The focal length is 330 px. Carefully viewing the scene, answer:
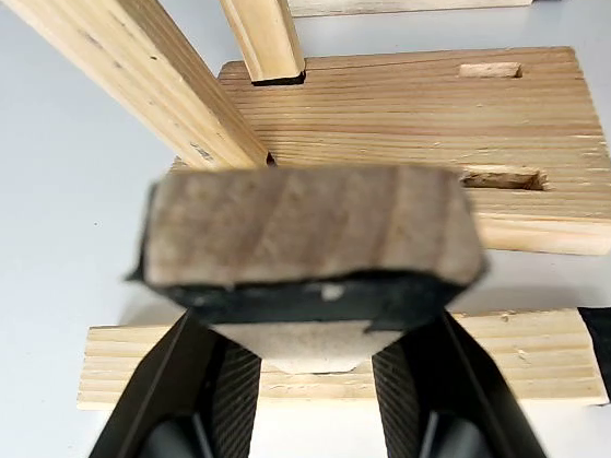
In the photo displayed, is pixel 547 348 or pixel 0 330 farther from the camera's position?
pixel 0 330

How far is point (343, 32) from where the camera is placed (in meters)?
0.286

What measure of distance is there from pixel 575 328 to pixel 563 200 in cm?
5.7

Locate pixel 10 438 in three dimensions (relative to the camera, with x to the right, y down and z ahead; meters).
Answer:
(-0.132, 0.094, 0.143)

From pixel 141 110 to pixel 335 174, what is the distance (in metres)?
0.116

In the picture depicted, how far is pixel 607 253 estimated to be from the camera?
15.6 centimetres

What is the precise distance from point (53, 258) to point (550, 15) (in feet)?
1.284

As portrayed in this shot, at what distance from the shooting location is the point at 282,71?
8.82 inches

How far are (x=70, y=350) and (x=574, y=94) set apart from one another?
295 mm

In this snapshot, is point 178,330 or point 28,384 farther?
point 28,384

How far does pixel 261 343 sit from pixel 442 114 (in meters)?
0.173

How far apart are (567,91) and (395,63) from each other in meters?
0.097

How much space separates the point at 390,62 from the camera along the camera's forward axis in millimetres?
217

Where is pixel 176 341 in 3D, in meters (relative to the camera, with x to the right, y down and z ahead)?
(-0.026, 0.023, 0.065)

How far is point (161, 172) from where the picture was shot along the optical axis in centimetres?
22.4

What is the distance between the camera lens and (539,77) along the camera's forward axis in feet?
0.630

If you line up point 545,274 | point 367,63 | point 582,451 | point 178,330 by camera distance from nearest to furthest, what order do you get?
point 178,330
point 582,451
point 545,274
point 367,63

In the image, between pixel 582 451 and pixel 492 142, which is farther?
pixel 492 142

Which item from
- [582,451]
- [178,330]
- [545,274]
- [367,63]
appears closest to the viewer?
[178,330]

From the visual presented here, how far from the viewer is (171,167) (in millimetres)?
223

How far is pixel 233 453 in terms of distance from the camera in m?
0.067

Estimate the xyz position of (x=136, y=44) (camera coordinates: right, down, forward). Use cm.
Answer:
(-5.4, -5.9, 10.8)

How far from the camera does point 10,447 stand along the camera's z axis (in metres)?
0.141
